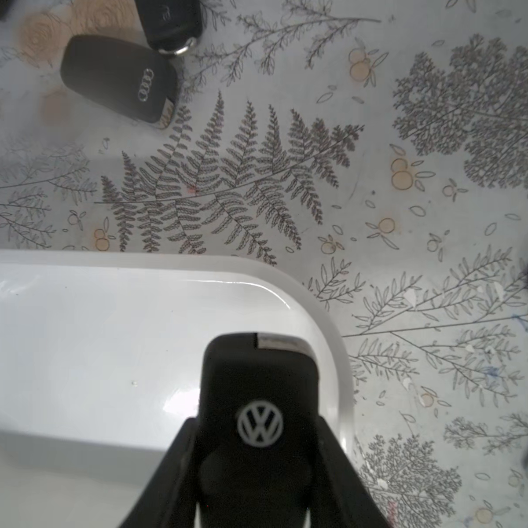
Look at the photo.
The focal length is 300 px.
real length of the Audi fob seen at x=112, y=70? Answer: 67 mm
